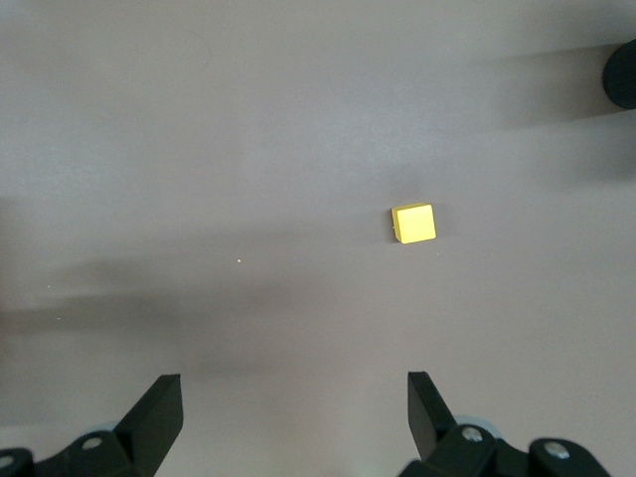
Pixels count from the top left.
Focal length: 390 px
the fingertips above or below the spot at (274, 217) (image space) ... below
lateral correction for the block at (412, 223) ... right
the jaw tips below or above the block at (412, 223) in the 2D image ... below
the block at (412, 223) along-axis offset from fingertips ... 39.1 centimeters
